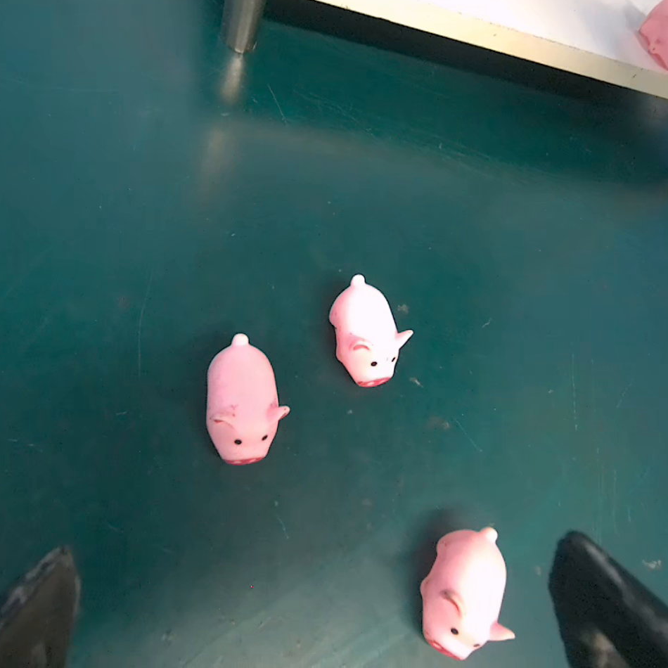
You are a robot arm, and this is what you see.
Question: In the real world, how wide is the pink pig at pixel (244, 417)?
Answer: 1.2 inches.

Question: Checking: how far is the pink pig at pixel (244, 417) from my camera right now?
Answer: 7.6 inches.

